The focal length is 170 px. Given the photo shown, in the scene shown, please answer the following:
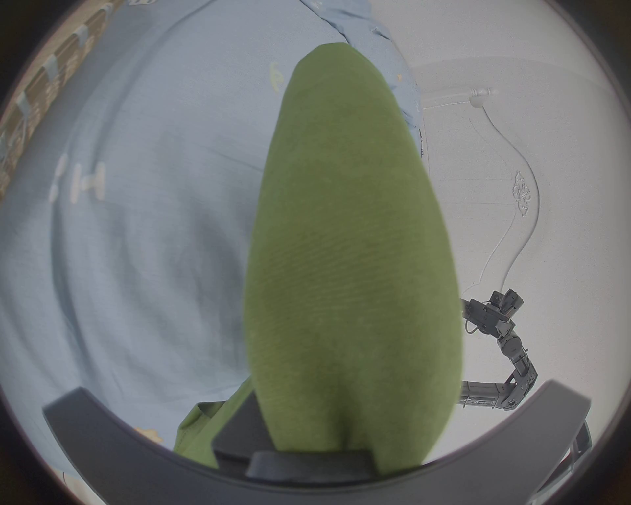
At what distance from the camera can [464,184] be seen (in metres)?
0.673

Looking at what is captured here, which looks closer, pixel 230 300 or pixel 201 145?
pixel 201 145

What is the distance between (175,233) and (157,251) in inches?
0.78

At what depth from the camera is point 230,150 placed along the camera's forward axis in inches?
5.23

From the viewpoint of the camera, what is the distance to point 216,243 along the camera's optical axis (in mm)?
136

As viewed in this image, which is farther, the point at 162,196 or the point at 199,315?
the point at 199,315

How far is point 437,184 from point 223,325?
1.096 m

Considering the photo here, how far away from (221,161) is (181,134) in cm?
4.3

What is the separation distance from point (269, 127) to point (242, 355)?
0.821ft

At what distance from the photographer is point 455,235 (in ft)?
2.358

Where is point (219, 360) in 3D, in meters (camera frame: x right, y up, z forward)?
(-0.096, -0.108, 0.140)

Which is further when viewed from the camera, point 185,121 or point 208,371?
point 208,371

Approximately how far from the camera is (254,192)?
0.158 meters

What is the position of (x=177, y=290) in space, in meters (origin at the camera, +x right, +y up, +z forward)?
(-0.111, -0.030, 0.113)

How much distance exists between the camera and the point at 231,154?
0.440ft

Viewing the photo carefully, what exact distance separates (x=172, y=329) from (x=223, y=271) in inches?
2.71

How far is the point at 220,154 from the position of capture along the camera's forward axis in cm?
12.6

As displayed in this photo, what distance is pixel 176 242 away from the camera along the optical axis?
11.1cm

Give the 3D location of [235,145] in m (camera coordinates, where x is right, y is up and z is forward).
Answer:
(-0.075, 0.101, 0.135)

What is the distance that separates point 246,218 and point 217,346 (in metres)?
0.128

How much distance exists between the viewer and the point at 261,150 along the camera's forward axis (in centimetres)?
15.6
